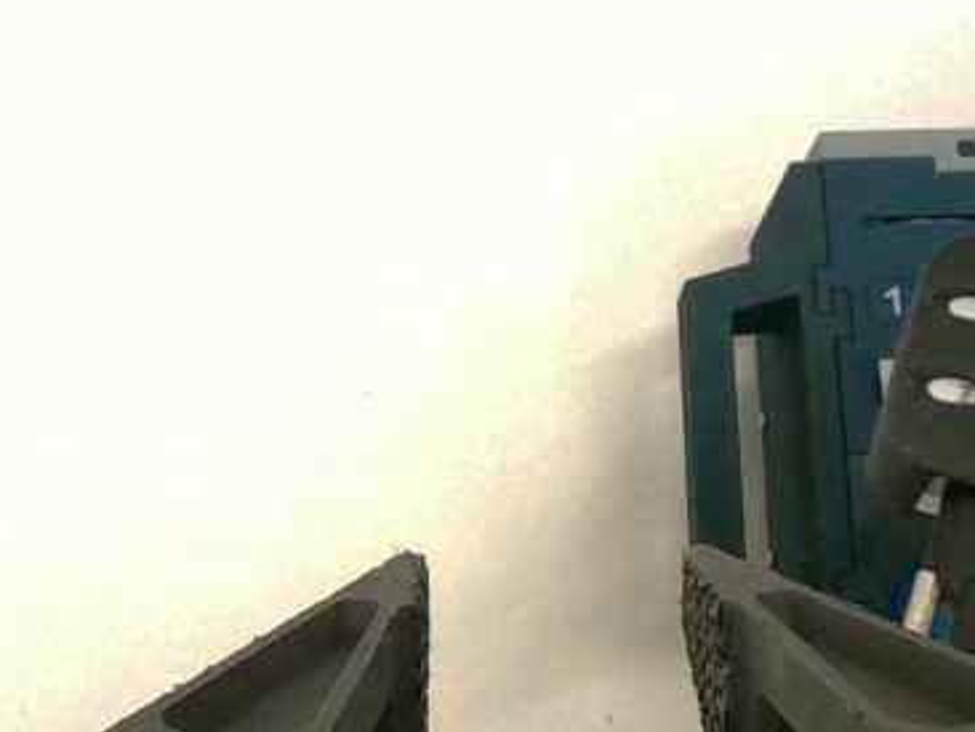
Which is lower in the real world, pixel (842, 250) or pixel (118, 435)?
Pixel (118, 435).
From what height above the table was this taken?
44.1 centimetres.
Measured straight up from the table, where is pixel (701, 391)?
8.6 centimetres.
